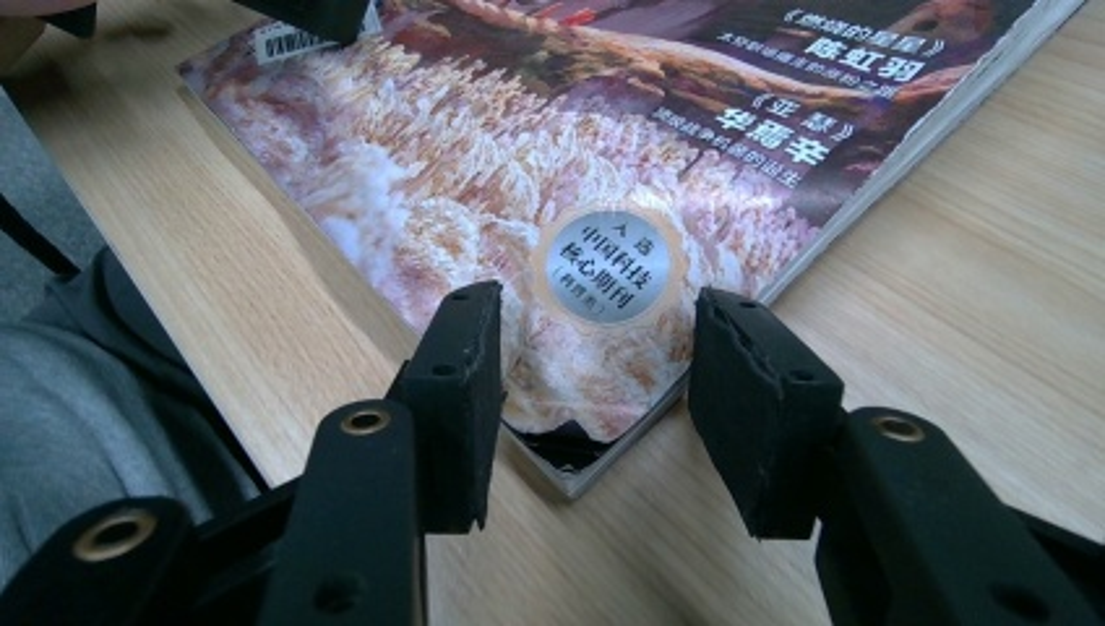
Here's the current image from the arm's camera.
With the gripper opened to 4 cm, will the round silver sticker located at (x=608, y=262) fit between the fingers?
yes
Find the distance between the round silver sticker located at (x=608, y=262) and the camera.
about 10.4 cm
